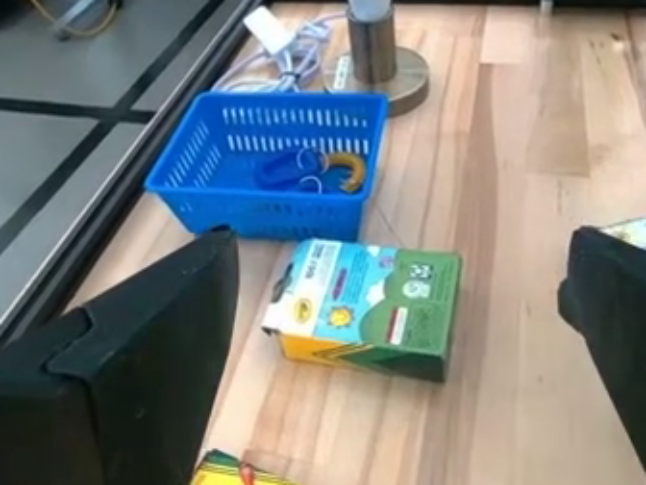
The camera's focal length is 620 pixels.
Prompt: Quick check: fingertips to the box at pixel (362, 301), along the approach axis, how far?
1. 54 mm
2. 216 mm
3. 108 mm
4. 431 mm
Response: 2. 216 mm

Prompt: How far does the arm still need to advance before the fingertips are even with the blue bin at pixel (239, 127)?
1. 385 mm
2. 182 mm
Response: 1. 385 mm

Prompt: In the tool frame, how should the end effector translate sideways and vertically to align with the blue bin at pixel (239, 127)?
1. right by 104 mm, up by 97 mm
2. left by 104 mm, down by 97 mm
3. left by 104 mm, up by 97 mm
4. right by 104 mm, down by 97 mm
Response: 2. left by 104 mm, down by 97 mm

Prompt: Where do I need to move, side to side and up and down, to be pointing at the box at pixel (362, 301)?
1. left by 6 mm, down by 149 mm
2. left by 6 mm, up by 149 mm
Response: 1. left by 6 mm, down by 149 mm

